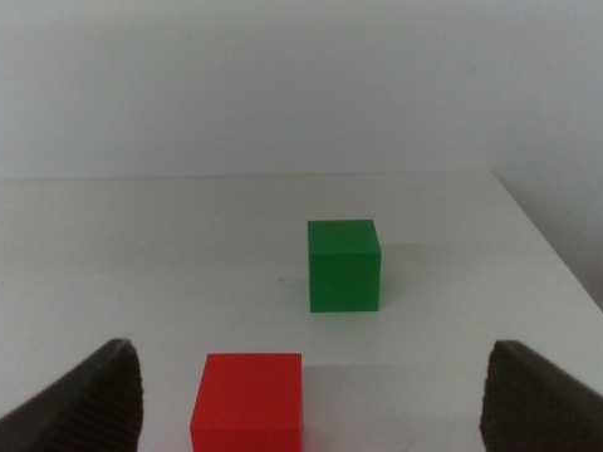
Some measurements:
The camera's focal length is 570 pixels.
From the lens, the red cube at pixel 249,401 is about 26.7 centimeters away.
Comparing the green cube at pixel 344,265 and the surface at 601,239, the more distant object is the surface at 601,239.
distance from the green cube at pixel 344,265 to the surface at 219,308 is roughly 10.3 centimeters
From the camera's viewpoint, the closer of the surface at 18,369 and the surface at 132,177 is the surface at 18,369.
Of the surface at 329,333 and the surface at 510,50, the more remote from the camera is the surface at 510,50.
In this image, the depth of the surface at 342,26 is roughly 59.3 centimeters.
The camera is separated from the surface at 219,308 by 42.6 centimeters.
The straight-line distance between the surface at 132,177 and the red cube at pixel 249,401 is 45.1 centimeters.
